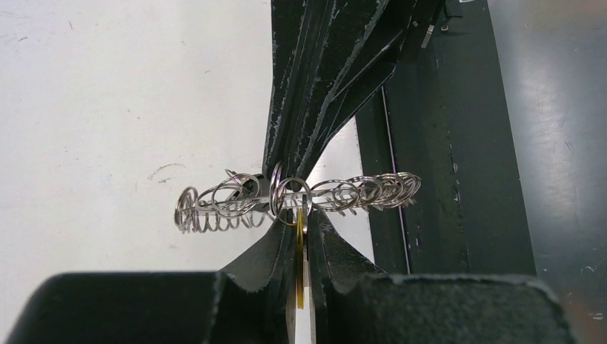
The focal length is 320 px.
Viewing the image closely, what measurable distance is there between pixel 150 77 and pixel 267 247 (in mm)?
377

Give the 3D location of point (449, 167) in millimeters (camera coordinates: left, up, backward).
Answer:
(-160, 4, -349)

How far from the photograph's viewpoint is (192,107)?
38.8 centimetres

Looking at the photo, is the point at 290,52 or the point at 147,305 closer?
the point at 147,305

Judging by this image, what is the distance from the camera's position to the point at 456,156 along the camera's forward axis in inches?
13.73

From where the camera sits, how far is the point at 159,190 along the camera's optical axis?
38.2cm

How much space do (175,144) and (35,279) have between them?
23.4cm

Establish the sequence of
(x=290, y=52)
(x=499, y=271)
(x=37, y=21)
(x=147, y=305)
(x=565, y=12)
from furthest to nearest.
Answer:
(x=37, y=21) → (x=565, y=12) → (x=499, y=271) → (x=290, y=52) → (x=147, y=305)

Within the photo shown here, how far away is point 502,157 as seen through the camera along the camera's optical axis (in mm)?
343

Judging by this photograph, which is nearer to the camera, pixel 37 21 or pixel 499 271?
pixel 499 271

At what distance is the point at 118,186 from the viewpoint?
0.388m

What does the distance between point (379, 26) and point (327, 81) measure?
46 mm

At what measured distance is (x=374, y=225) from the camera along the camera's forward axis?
0.353 meters

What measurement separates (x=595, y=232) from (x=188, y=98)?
472 mm

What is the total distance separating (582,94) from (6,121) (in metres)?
0.686

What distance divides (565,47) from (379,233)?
290mm

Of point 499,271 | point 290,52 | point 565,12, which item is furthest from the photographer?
point 565,12

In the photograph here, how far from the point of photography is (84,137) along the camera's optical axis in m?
0.400

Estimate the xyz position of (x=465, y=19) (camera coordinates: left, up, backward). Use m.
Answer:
(-0.184, 0.173, -0.361)

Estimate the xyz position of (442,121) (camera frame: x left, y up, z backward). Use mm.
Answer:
(-155, 56, -355)

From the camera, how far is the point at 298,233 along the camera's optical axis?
0.367ft

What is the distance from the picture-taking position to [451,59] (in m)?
0.360
